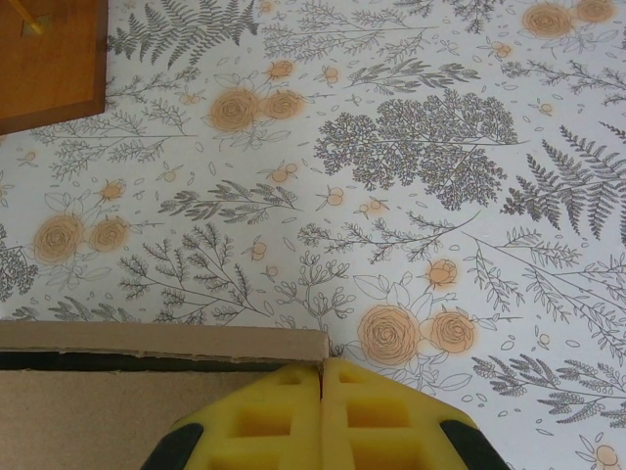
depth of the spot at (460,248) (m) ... 0.265
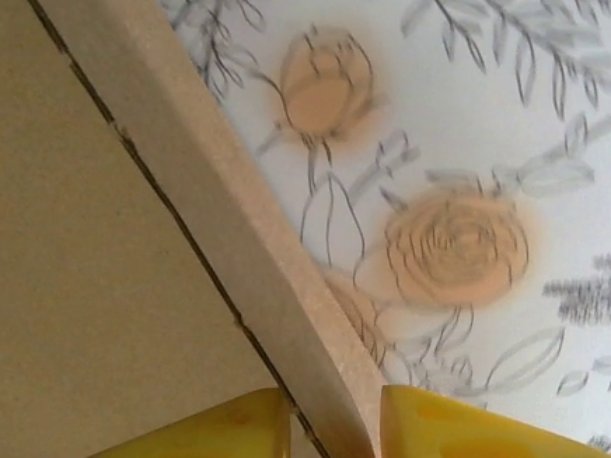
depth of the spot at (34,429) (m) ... 0.147
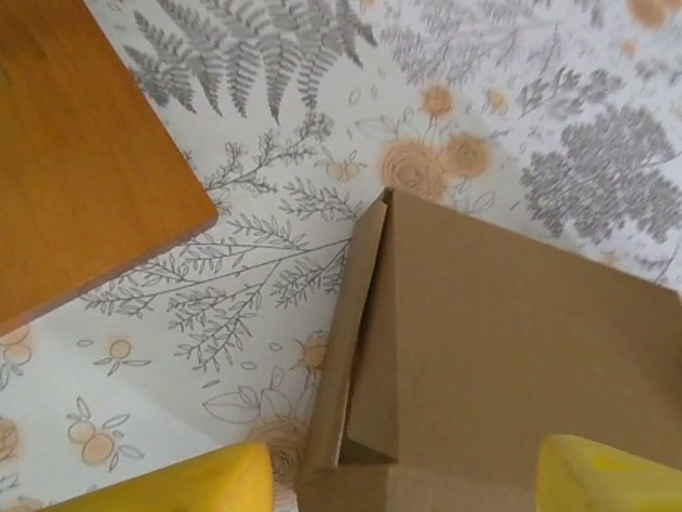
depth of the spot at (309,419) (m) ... 0.284
